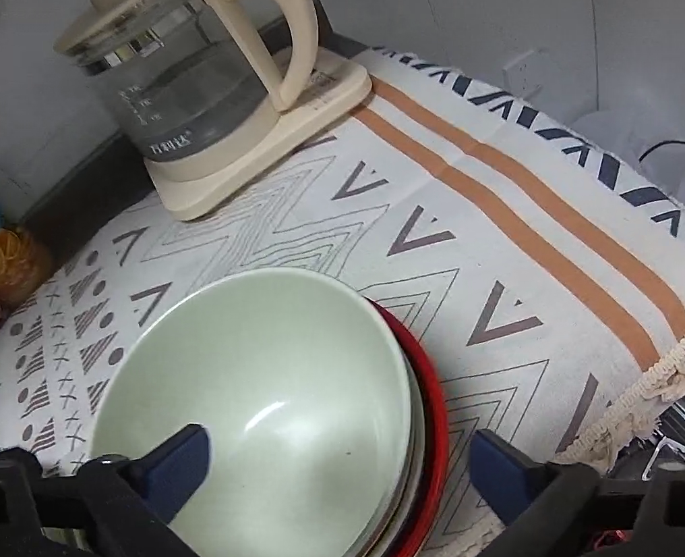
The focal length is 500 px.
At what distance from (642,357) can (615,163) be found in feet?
0.46

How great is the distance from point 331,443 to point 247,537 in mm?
56

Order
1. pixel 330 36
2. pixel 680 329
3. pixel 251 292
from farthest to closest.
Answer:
pixel 330 36 → pixel 680 329 → pixel 251 292

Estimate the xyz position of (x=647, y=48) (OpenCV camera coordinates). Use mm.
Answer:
(558, -432, 731)

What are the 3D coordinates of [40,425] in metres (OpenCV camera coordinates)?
(-0.261, 0.122, 0.363)

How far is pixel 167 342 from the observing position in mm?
210

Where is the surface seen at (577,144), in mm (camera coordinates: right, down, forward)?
(165, -97, 320)

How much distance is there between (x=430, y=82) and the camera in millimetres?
421

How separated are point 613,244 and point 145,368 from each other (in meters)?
0.27

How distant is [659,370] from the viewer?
23.5cm

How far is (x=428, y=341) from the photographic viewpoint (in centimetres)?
28.4

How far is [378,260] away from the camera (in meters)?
0.33

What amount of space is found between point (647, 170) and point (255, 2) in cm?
75.5

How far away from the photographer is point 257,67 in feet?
1.26

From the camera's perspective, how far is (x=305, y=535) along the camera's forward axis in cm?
19.1

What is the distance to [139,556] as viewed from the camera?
2.26 inches

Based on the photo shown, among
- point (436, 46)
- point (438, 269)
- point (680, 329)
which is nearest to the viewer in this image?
point (680, 329)

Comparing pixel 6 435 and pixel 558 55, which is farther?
pixel 558 55

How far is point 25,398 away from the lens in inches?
15.34

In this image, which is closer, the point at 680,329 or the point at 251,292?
the point at 251,292

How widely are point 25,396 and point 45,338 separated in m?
0.06

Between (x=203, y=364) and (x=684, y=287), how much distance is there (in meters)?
0.27

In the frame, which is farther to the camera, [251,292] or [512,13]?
[512,13]
